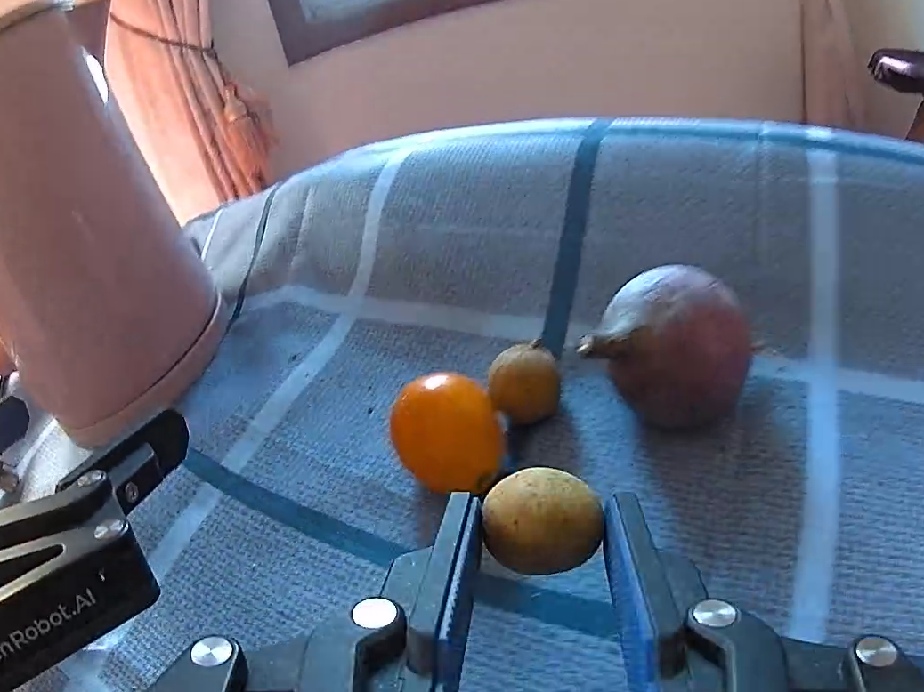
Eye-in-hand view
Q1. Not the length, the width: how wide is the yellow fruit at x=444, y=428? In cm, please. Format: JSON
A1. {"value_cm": 3.6}

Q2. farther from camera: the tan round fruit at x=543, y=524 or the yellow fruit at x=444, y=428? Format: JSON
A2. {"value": "yellow fruit"}

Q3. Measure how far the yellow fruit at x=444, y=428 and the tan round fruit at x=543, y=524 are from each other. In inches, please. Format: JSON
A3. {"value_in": 2.4}

